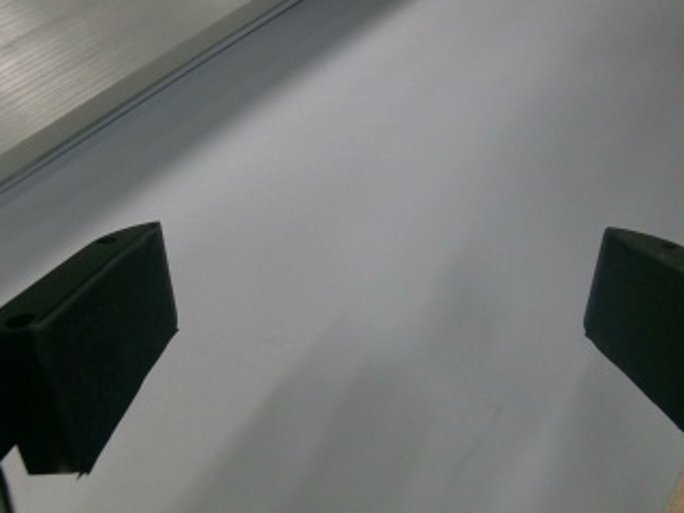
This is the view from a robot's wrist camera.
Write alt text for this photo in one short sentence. Two dark gripper fingers are open above a plain pale grey surface.
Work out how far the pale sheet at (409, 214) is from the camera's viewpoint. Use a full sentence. The distance from the camera to the pale sheet at (409, 214) is 17.1 cm.
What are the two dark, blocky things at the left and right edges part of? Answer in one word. Gripper
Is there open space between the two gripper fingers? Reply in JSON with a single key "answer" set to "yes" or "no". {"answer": "yes"}
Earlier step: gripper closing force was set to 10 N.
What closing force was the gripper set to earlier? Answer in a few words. 10 N
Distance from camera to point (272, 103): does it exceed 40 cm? nope
